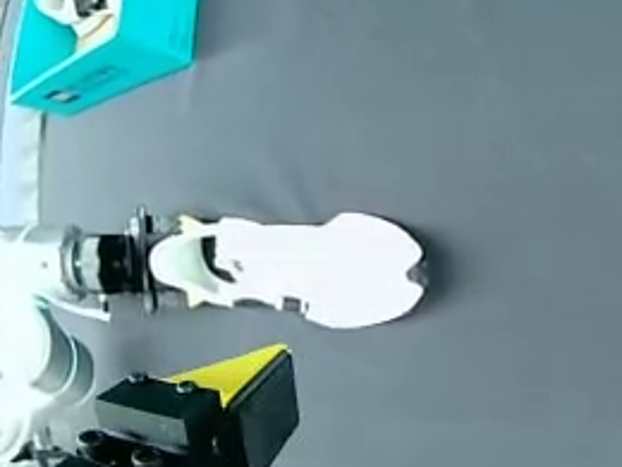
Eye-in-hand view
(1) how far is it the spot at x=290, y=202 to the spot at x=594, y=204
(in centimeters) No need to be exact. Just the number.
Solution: 32
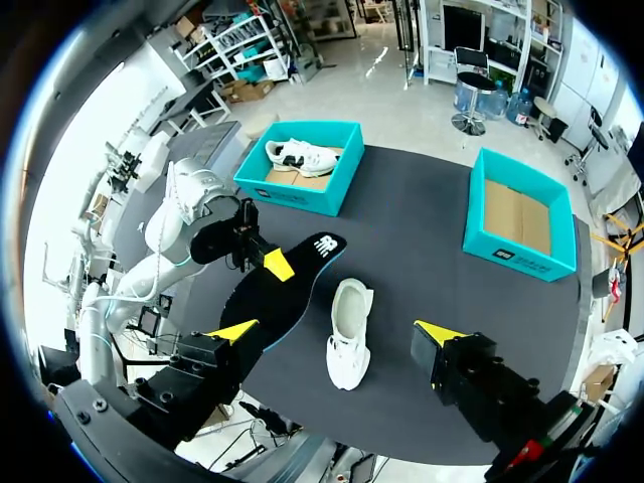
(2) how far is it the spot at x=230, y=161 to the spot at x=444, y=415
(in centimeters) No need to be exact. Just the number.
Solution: 164
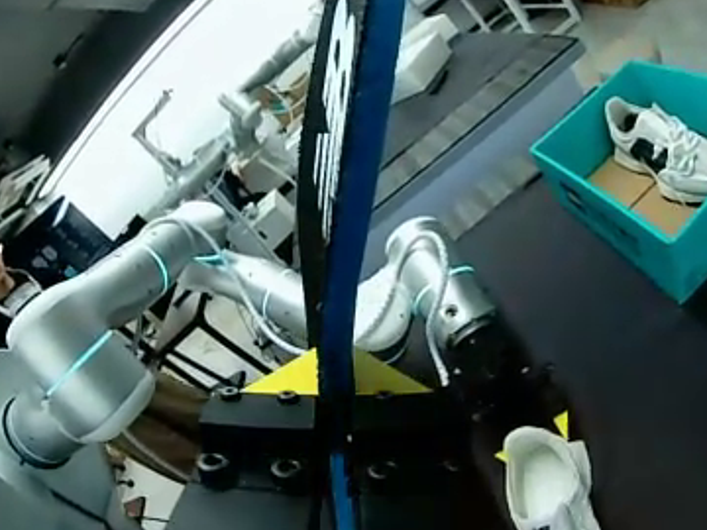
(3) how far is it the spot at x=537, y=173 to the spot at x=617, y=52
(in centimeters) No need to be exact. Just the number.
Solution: 119
